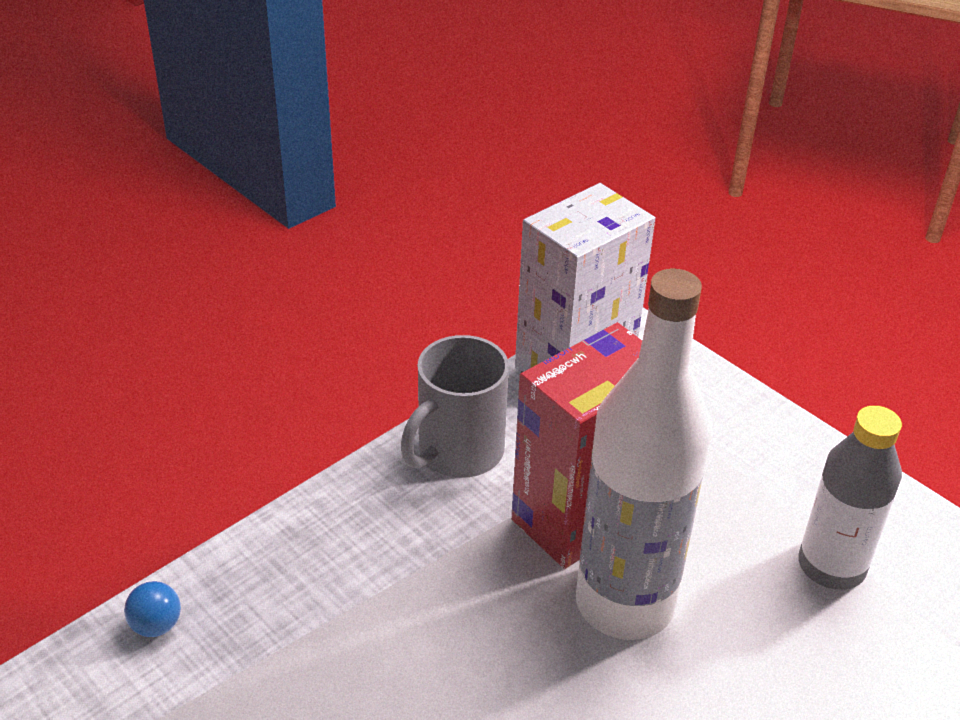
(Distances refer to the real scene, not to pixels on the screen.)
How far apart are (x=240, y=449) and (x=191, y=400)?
0.141 meters

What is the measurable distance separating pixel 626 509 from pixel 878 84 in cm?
224.0

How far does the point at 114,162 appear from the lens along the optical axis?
2.479 m

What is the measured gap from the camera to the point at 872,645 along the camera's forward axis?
0.911 meters

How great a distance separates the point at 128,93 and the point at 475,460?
6.373 ft

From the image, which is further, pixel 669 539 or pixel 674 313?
pixel 669 539

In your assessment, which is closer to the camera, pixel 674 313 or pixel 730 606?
pixel 674 313

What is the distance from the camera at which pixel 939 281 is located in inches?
88.41

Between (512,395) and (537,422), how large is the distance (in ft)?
0.692

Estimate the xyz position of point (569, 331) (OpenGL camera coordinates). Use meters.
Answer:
(0.075, 0.024, -1.042)

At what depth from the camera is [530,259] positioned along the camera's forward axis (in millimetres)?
1042

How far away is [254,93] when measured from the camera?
2.183 meters

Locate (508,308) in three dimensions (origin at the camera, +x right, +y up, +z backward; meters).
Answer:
(0.050, 0.090, -2.160)

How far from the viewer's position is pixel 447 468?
40.44 inches

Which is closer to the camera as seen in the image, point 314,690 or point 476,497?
point 314,690

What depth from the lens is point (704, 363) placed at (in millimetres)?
1146

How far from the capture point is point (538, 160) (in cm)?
251.9
